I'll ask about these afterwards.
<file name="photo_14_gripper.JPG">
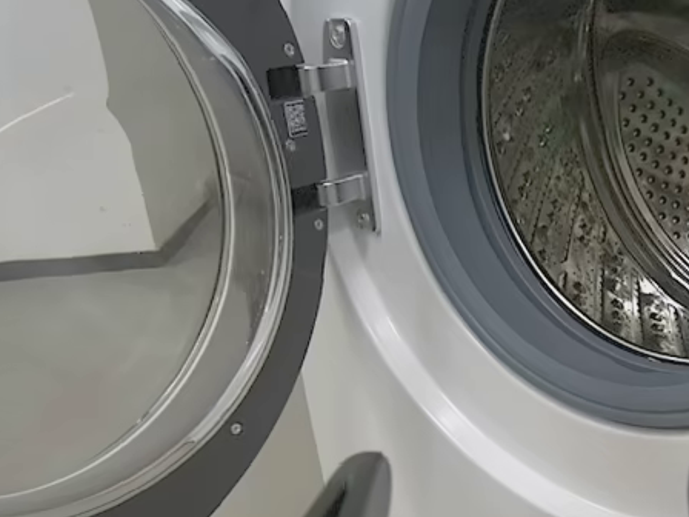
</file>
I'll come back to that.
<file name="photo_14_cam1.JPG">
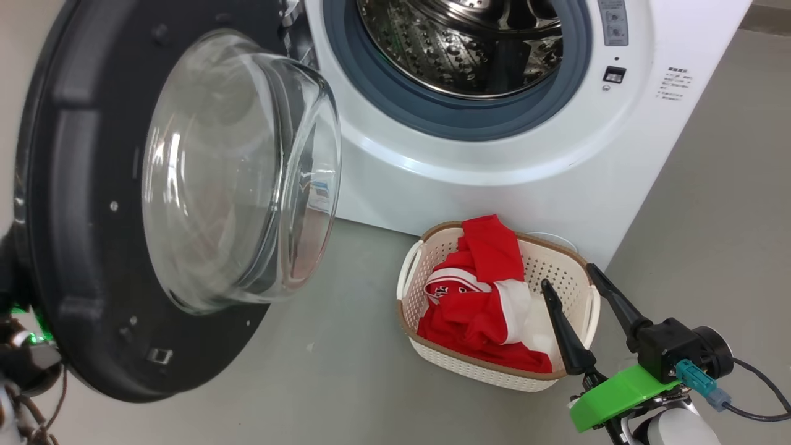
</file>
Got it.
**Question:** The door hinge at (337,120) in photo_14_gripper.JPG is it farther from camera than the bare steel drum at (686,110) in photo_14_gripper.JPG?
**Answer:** Nope.

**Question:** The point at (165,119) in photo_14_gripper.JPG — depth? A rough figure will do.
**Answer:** 51 cm.

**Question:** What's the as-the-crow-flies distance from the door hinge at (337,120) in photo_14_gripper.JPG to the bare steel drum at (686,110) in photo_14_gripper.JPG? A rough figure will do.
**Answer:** 39 cm.

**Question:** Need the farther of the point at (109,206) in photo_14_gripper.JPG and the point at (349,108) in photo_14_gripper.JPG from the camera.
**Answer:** The point at (349,108) in photo_14_gripper.JPG.

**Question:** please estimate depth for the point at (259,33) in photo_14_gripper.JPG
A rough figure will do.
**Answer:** 53 cm.

